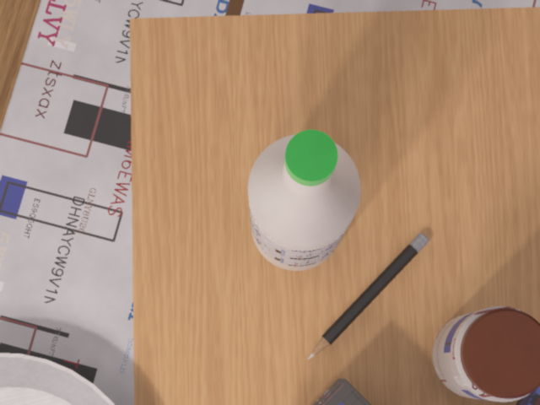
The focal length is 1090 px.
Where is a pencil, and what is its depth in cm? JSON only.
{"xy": [370, 293], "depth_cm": 89.8}
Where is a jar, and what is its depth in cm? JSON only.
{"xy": [489, 354], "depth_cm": 77.0}
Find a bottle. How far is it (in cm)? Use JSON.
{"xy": [302, 199], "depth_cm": 67.8}
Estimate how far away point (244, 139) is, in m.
0.928
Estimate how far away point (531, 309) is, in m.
0.906
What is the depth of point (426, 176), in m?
0.923
